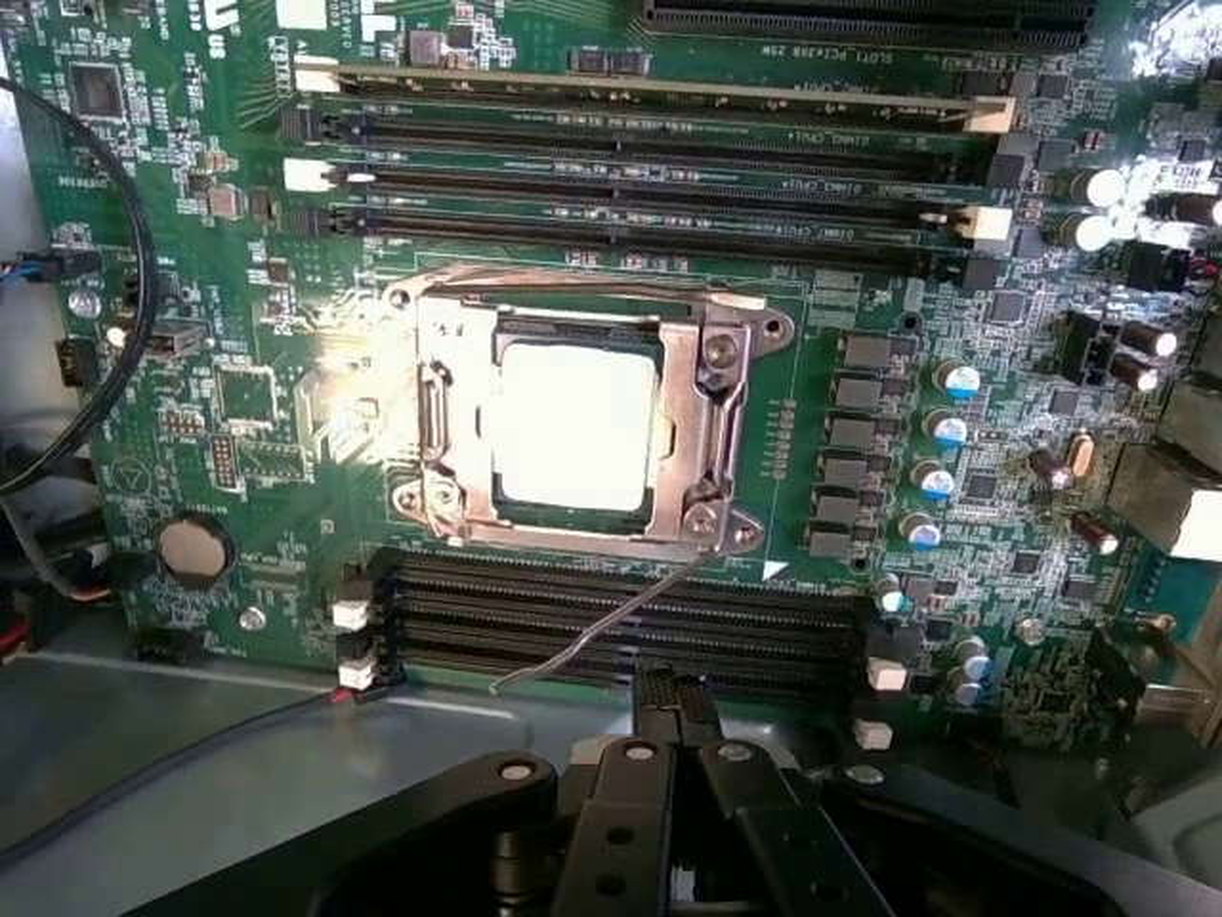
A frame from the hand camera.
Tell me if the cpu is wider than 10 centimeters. no
